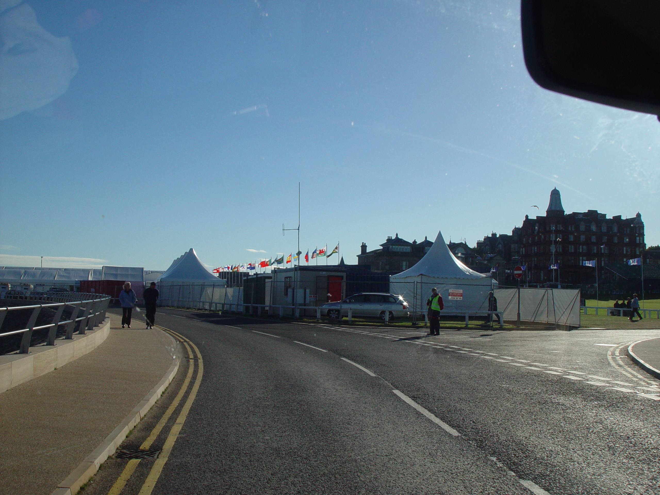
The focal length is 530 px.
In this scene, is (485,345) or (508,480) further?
(485,345)

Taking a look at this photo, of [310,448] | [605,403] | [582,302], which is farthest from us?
[582,302]

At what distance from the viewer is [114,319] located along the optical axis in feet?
92.7

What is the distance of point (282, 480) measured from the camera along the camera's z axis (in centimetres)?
480

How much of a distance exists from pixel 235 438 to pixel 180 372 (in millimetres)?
5397

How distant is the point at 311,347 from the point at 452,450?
1071 centimetres

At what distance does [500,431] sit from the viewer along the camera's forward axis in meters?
6.54

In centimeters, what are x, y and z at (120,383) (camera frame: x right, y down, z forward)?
(-364, 236, 919)

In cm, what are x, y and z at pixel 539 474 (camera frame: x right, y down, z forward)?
(197, 214, 498)

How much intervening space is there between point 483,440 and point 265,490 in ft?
9.27

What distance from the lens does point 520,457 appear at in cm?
550

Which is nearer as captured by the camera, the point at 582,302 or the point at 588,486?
the point at 588,486

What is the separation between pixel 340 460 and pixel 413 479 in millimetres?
859

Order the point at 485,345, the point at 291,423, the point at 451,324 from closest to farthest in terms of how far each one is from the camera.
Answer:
1. the point at 291,423
2. the point at 485,345
3. the point at 451,324

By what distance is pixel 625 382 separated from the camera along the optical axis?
34.3 ft

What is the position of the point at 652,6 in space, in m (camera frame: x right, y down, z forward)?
(1.04, -0.77, 1.70)

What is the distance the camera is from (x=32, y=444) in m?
5.51

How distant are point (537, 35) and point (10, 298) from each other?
5380cm

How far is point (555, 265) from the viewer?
233 feet

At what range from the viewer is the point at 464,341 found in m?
18.5

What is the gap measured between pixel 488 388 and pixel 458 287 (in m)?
23.3

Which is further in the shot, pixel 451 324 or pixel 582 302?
pixel 582 302

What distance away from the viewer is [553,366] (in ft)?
40.9
